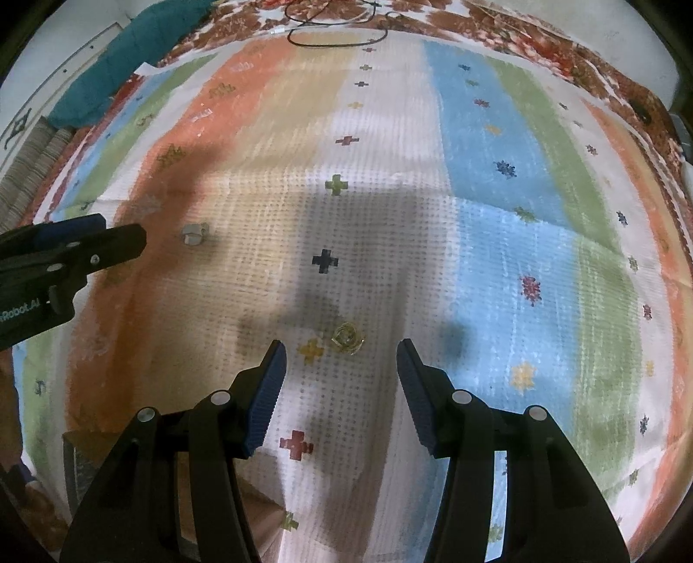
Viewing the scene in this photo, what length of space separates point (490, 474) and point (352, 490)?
10.6 centimetres

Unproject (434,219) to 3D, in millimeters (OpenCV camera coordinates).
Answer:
(58, -42, 163)

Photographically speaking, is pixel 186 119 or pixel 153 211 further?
pixel 186 119

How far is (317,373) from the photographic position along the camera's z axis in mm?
144

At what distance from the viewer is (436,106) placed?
0.219 metres

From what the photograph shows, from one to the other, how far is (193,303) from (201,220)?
6.8cm

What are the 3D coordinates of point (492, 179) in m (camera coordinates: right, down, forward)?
(0.119, -0.085, 0.182)

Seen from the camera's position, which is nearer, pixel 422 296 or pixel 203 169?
pixel 422 296

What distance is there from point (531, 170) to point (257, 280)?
25.2 centimetres

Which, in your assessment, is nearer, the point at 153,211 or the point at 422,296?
the point at 422,296

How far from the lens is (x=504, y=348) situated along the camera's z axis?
13.9cm

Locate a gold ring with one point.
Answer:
(347, 338)

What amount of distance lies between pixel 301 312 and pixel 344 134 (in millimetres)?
154

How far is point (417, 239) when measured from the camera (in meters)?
0.162

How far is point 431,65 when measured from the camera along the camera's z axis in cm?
25.8

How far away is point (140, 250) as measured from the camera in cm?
10.8

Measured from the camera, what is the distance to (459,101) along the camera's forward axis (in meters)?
0.224

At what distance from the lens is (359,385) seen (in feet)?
0.458
